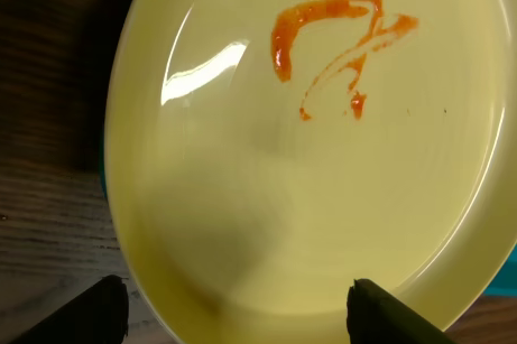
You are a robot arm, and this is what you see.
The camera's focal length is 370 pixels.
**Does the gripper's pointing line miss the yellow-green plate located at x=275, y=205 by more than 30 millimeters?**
No

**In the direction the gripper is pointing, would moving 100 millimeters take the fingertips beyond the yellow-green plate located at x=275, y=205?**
Yes

